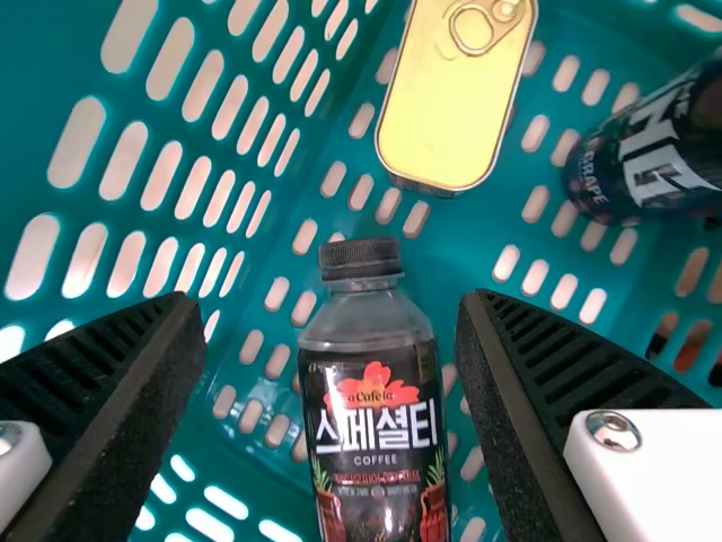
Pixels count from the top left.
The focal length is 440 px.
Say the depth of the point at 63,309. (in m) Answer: 0.137 m
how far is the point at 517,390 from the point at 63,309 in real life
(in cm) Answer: 13.5 cm
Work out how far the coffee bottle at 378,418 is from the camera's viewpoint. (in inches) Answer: 7.2 in
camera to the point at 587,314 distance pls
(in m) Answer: 0.244 m
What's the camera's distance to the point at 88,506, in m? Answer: 0.066 m
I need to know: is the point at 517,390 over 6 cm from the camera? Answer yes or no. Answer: yes
